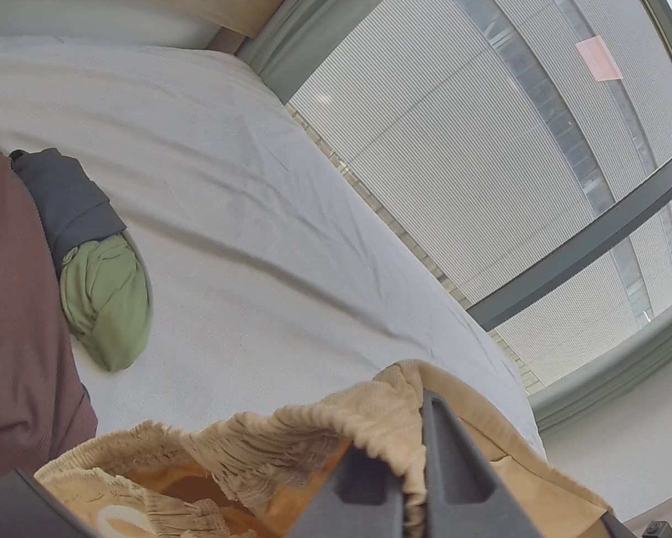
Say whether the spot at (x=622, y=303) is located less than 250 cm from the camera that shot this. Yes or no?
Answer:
Yes.
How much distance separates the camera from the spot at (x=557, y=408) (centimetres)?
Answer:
130.4 cm.
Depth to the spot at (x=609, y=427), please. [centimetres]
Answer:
112.3 cm.
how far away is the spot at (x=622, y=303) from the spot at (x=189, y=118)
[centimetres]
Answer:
199.6 cm.
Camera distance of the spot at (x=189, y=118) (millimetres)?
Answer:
544 mm.
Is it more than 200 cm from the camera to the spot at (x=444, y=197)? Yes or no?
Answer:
No.
